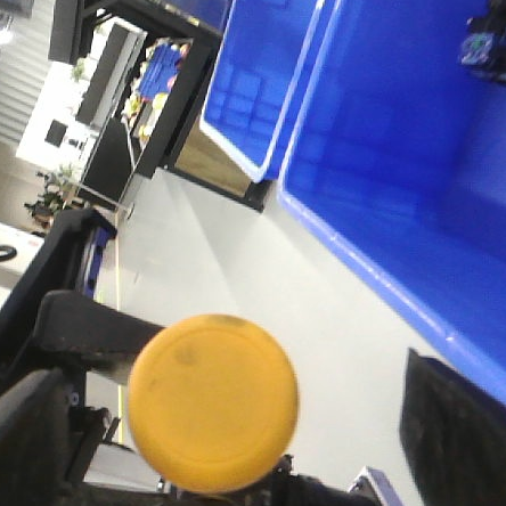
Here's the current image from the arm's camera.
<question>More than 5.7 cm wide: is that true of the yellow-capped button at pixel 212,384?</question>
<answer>no</answer>
